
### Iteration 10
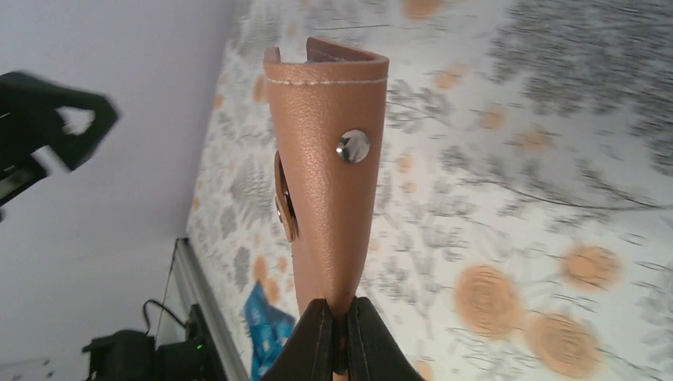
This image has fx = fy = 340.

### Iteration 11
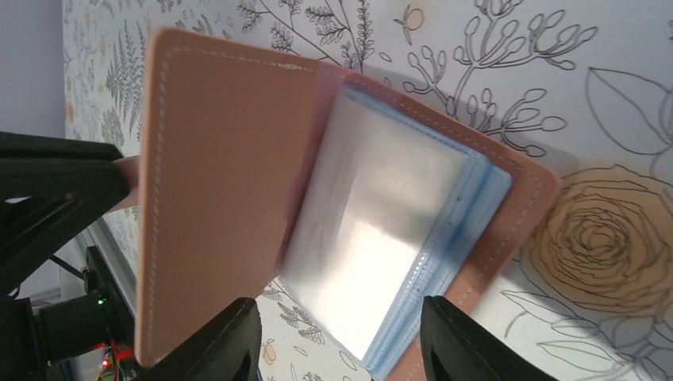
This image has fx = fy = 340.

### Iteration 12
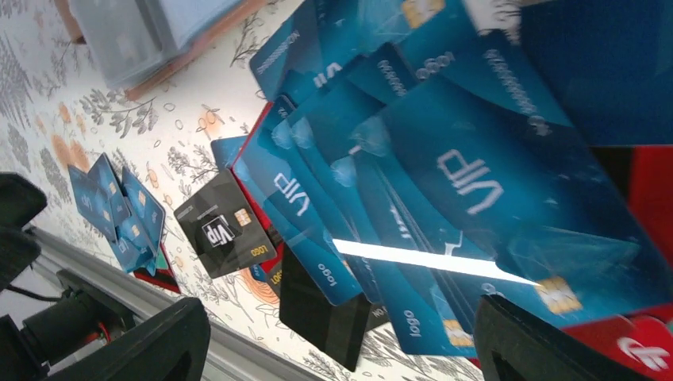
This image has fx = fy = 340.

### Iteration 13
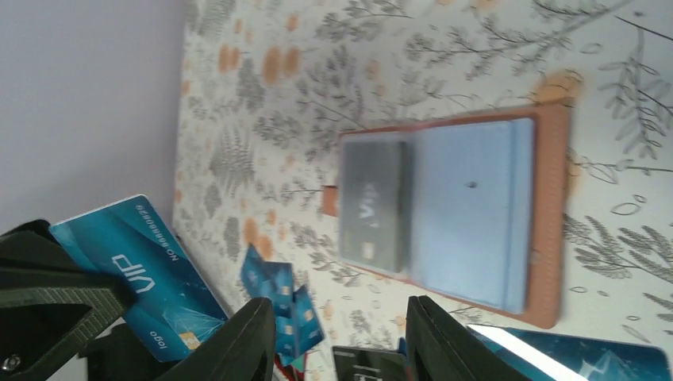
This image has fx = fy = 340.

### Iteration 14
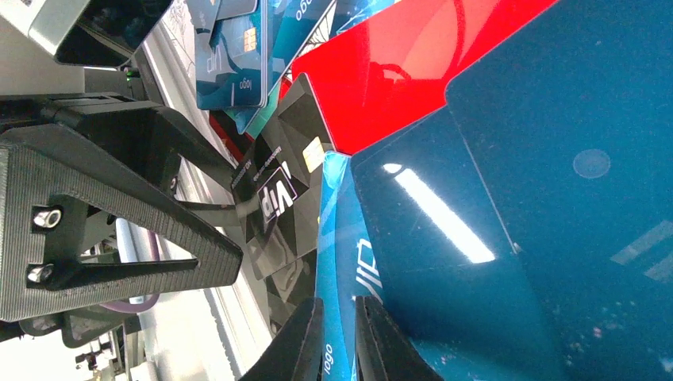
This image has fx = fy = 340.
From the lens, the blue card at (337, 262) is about 10.7 cm away.
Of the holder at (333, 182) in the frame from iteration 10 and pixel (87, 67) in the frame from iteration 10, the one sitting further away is pixel (87, 67) in the frame from iteration 10.
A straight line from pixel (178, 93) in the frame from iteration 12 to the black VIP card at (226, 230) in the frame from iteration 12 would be 8.1 cm long.
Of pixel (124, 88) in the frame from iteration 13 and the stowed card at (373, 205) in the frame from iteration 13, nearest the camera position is the stowed card at (373, 205) in the frame from iteration 13.
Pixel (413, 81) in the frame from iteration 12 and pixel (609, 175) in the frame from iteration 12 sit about 6.0 cm from each other.
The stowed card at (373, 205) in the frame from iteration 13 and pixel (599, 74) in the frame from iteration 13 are 13.7 cm apart.
